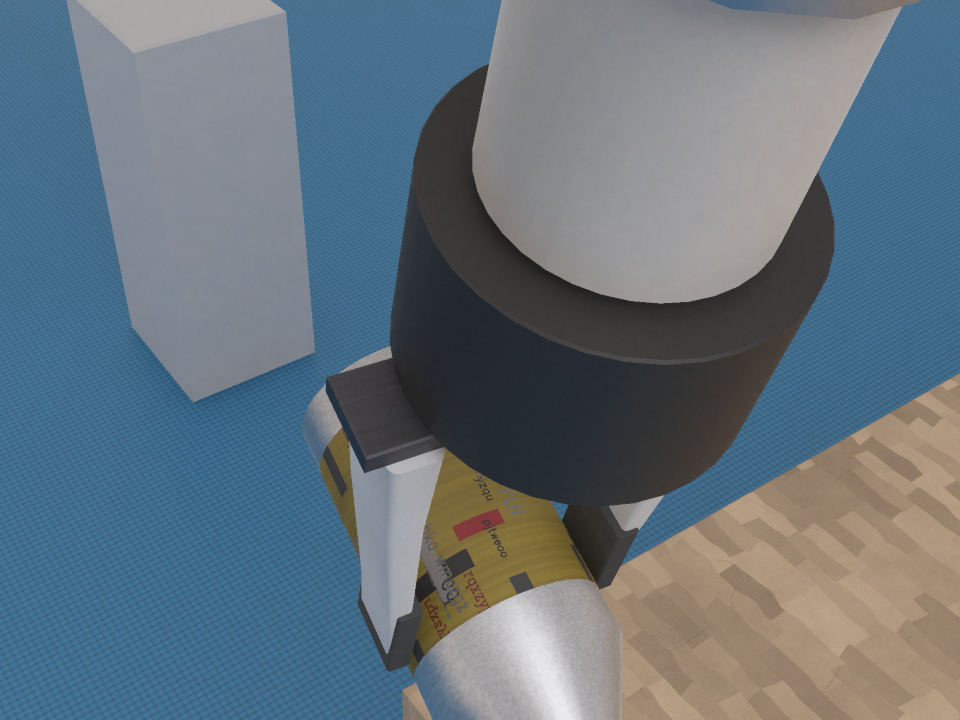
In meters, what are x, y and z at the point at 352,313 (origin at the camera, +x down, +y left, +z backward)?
(-0.077, 0.210, -2.120)

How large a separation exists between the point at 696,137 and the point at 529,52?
0.028 meters

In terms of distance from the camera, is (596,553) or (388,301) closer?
(596,553)

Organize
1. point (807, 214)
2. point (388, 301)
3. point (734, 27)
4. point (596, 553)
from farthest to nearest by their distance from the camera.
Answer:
point (388, 301)
point (596, 553)
point (807, 214)
point (734, 27)

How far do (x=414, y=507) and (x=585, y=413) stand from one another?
0.061 meters

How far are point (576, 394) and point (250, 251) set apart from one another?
1676mm

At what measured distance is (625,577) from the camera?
671 mm

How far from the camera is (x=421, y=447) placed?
0.825 ft

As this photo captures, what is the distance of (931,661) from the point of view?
633mm

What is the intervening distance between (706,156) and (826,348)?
1959mm

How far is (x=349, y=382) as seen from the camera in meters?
0.254

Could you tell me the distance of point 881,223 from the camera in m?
2.352

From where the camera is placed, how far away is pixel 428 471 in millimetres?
256

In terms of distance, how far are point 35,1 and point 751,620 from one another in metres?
2.816

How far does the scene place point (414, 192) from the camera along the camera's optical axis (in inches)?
8.77

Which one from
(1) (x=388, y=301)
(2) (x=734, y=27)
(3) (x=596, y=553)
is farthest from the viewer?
(1) (x=388, y=301)

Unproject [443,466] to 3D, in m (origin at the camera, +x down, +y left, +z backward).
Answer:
(0.029, 0.010, -0.354)

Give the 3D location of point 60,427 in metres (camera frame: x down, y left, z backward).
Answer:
(0.100, 0.620, -1.898)

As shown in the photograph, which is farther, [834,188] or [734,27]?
[834,188]

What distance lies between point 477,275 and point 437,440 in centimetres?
5.0

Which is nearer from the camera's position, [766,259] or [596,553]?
[766,259]

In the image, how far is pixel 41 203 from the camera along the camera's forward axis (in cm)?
235.6

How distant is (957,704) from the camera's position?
614 mm
